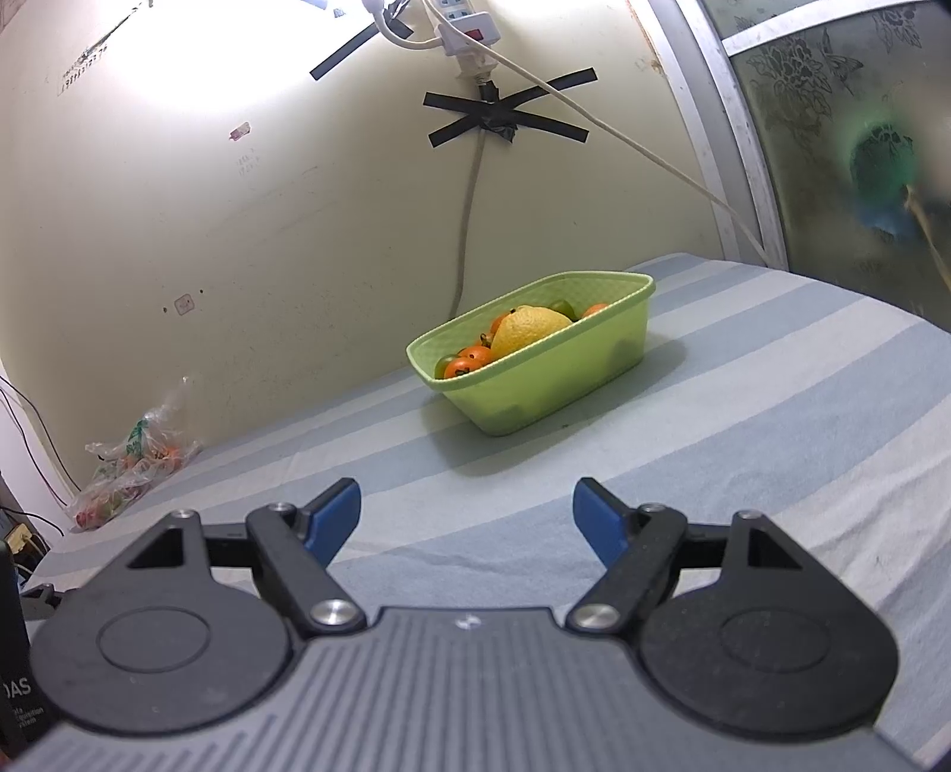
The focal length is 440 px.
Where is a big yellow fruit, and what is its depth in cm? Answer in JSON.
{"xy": [526, 325], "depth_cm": 27.6}
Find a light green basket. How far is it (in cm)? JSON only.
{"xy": [533, 382], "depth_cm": 26.0}
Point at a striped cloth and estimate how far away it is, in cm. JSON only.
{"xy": [794, 398], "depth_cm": 18.1}
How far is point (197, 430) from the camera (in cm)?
60.5
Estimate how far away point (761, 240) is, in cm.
47.9
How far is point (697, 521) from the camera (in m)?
0.153
